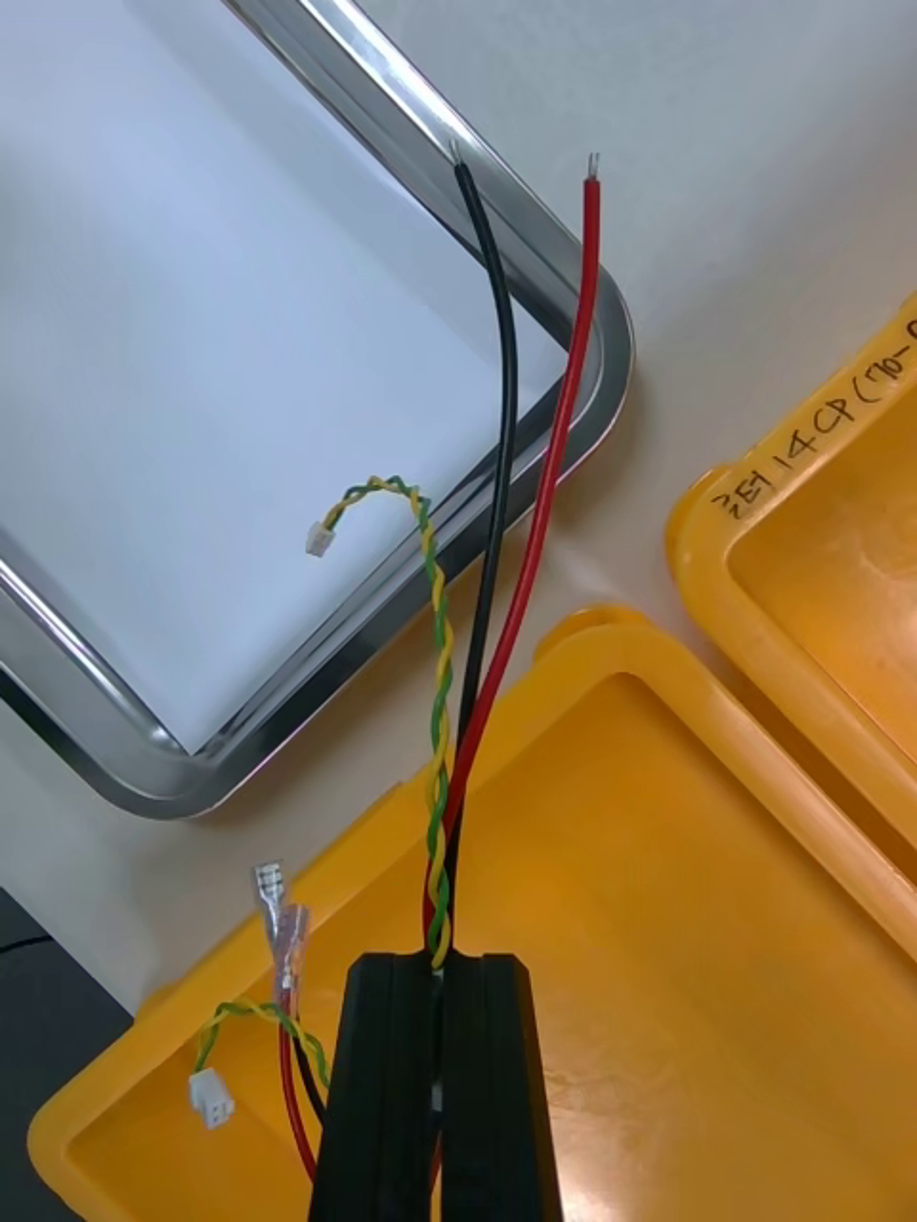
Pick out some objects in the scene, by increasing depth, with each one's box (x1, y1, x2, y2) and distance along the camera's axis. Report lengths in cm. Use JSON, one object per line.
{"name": "yellow plastic tray", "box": [667, 296, 917, 848], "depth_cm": 26.2}
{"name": "white paper sheet", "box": [0, 0, 499, 750], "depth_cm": 27.2}
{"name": "stainless steel tray", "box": [0, 0, 632, 819], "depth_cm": 29.1}
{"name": "yellow plastic tray", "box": [31, 609, 917, 1222], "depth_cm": 29.4}

